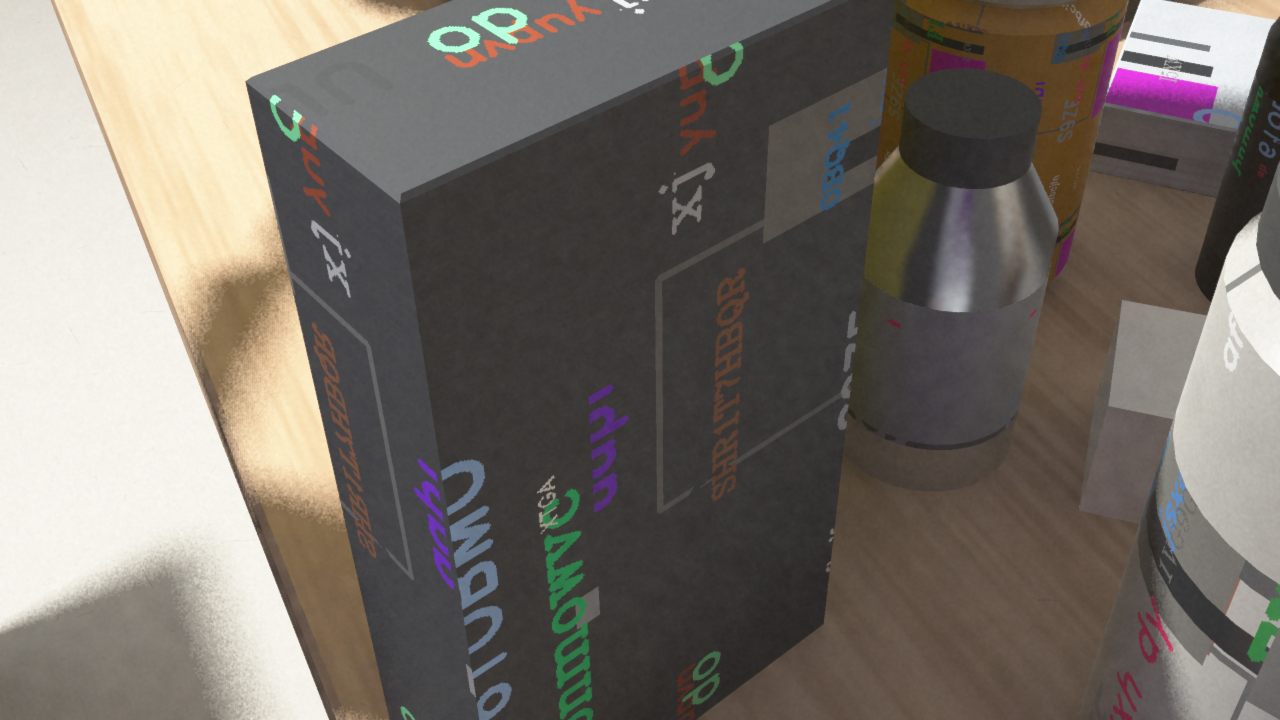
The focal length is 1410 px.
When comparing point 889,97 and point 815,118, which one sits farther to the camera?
point 889,97

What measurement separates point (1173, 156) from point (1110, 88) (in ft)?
0.098

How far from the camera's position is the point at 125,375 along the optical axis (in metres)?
1.573

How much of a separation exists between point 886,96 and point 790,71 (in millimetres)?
181

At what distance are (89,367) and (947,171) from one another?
1.448 m

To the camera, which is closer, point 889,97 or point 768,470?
point 768,470

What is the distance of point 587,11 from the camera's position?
21.4 centimetres

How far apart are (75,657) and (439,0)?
0.934 metres

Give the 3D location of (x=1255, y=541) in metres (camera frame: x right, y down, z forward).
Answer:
(0.095, 0.028, 0.217)

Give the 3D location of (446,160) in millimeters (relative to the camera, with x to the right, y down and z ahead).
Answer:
(-25, -26, 184)

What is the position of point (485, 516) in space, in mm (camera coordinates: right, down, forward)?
(-24, 25, 223)

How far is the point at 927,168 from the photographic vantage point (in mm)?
313

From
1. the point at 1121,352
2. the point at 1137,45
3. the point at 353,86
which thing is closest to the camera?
the point at 353,86

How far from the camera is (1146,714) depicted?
25.7 cm

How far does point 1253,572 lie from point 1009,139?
0.118 m

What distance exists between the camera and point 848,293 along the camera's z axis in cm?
26.2

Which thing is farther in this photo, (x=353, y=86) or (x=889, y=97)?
(x=889, y=97)

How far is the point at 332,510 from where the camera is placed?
0.360m

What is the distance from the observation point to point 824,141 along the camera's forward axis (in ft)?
0.761

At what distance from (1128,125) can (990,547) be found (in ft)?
0.578

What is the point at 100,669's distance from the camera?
4.179 ft

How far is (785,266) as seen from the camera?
243 millimetres

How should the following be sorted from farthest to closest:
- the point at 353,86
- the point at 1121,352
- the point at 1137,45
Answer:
the point at 1137,45
the point at 1121,352
the point at 353,86
